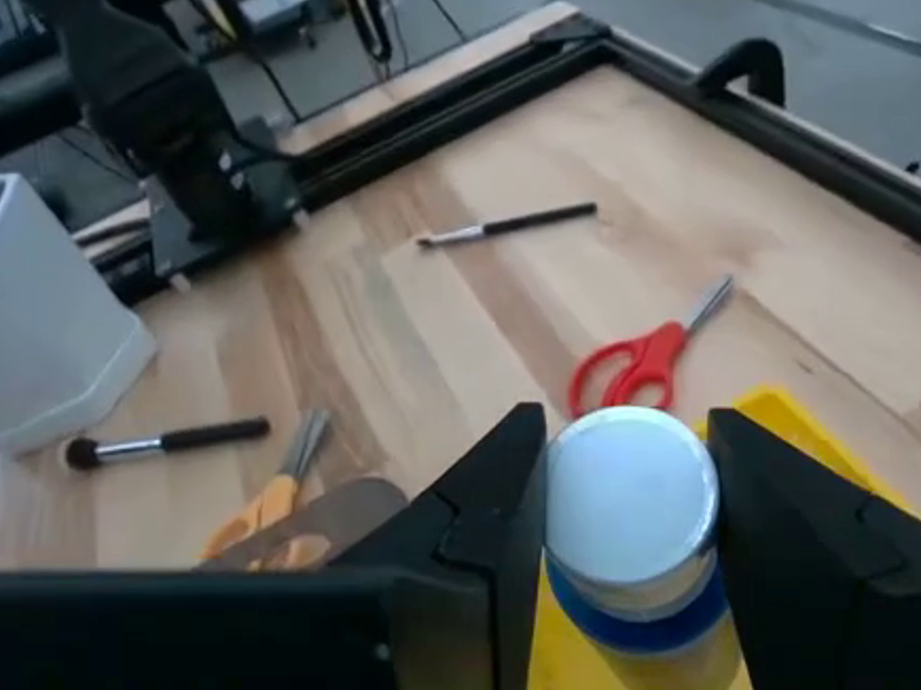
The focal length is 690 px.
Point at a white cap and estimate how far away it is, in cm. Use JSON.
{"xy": [631, 504], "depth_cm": 9.4}
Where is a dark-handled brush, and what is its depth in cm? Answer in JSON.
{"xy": [89, 454], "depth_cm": 43.2}
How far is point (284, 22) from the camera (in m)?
3.354
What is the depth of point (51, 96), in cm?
83.6
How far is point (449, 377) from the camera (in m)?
0.416
